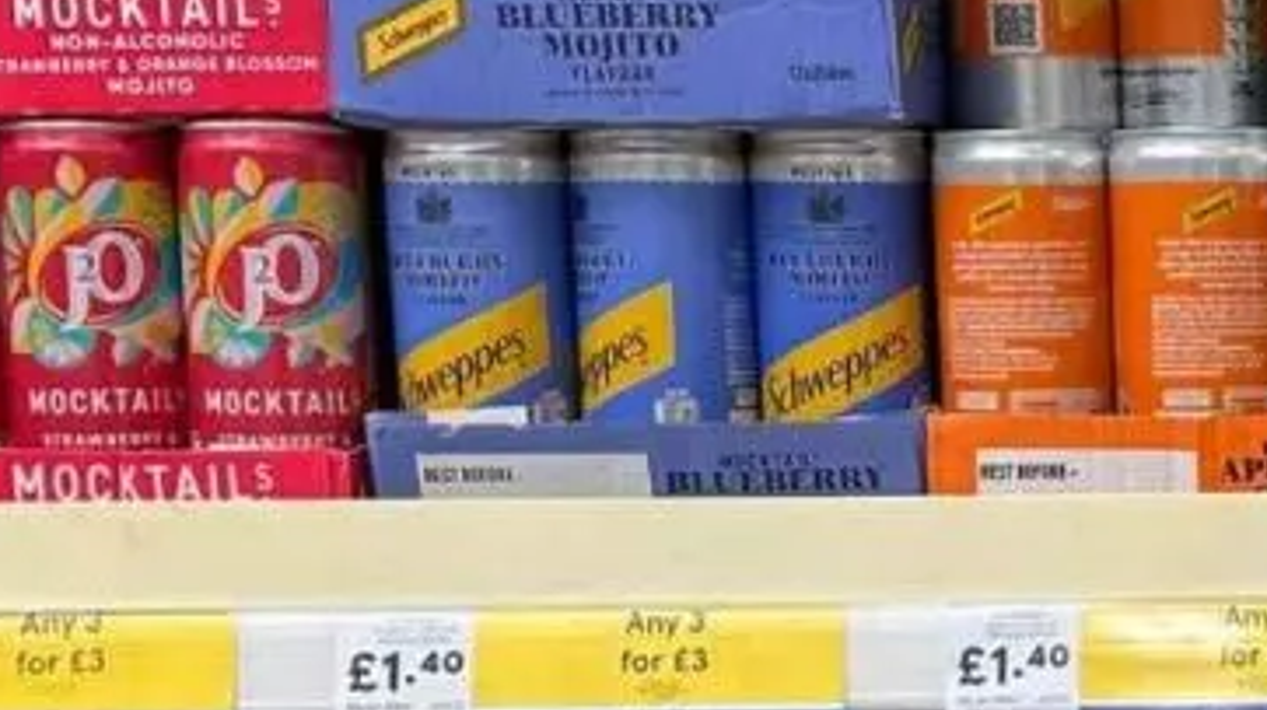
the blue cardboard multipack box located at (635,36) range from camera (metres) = 1.24
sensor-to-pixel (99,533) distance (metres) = 1.21
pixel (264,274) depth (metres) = 1.26
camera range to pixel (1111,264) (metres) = 1.27
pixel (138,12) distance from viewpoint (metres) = 1.24
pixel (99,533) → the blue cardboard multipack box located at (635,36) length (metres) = 0.22
